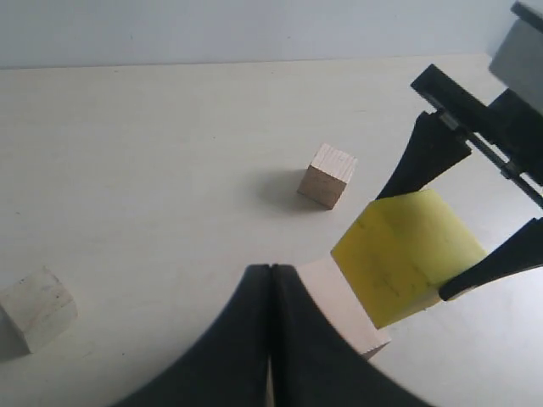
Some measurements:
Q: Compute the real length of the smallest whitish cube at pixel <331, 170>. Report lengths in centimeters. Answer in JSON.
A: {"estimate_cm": 6.9}
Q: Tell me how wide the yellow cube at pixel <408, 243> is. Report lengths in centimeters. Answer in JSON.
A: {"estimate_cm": 8.1}
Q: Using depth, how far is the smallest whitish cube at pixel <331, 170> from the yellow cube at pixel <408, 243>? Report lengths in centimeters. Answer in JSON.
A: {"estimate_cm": 24.2}
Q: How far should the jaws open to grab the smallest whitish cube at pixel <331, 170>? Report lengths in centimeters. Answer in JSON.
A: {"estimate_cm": 4.6}
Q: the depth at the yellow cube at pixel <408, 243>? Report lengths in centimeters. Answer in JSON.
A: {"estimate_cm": 24.3}
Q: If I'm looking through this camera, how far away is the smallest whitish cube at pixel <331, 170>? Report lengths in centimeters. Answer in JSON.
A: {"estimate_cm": 47.9}
